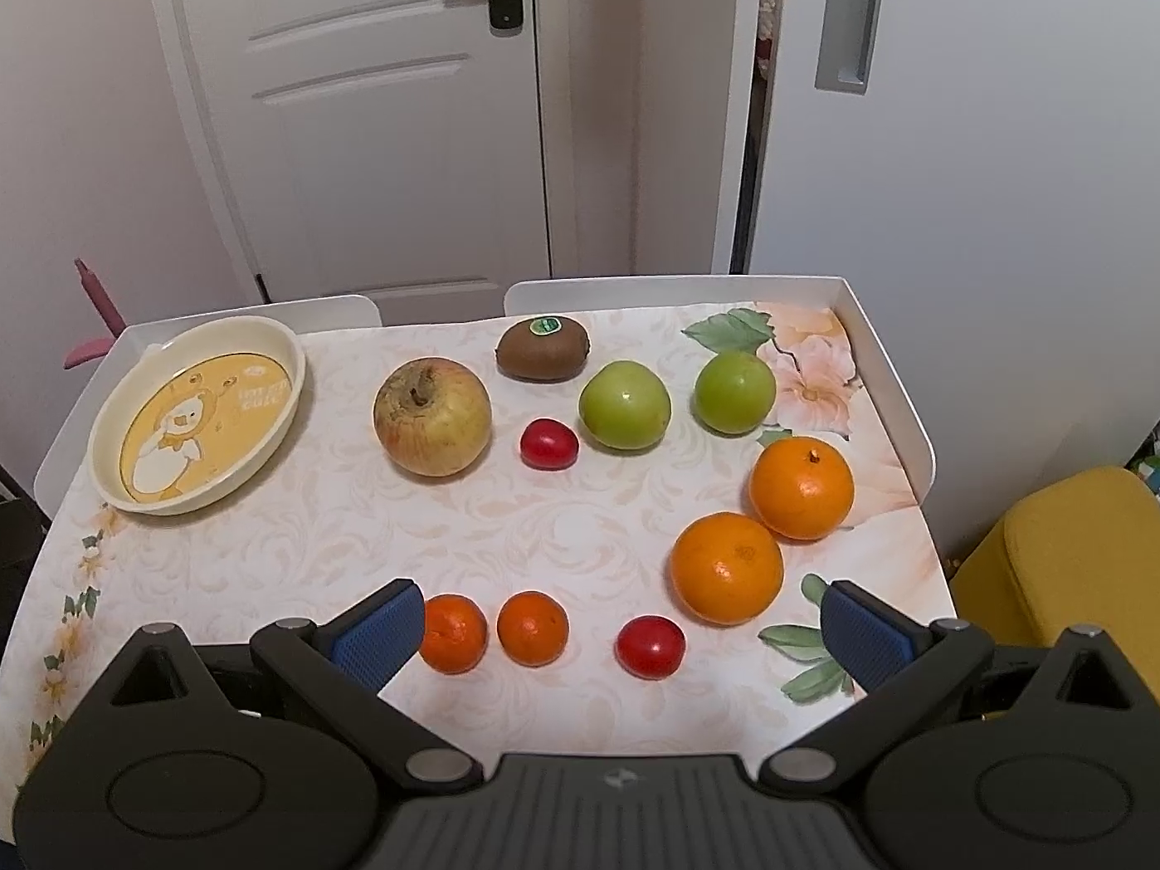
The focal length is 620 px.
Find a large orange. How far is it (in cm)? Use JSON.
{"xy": [727, 571], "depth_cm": 29.3}
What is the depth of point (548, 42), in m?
1.019
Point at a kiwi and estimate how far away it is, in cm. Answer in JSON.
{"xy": [538, 349], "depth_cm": 41.6}
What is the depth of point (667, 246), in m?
0.829
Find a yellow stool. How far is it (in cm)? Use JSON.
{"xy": [1091, 549], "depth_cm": 70.1}
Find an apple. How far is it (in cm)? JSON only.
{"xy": [432, 410], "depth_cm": 34.0}
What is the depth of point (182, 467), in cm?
36.9
